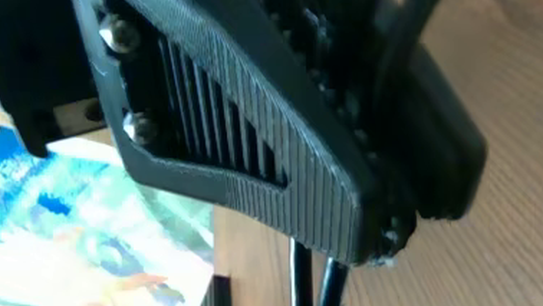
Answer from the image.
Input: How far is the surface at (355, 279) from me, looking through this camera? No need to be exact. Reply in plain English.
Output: Seen from the camera, the surface at (355, 279) lies at a depth of 28 cm.
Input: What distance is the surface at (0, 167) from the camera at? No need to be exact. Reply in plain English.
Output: The camera is separated from the surface at (0, 167) by 91 cm.
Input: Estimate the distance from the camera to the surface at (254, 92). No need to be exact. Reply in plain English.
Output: The surface at (254, 92) sits 6 cm from the camera.
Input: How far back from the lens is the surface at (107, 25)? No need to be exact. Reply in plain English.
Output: The depth at the surface at (107, 25) is 9 cm.
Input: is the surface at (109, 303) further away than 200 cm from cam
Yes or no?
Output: no
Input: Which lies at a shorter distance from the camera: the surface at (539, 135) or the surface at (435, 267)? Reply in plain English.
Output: In the comparison between the surface at (539, 135) and the surface at (435, 267), the closer to the camera is the surface at (539, 135).
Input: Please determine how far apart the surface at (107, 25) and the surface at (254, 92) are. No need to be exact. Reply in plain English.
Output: A straight line from the surface at (107, 25) to the surface at (254, 92) would be 4 cm long.
